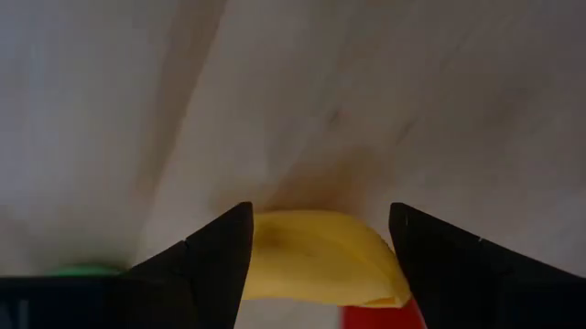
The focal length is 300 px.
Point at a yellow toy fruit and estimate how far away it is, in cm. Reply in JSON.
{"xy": [320, 260], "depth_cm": 10.7}
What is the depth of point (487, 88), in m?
0.095
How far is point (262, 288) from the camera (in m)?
0.114
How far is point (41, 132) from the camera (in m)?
0.129
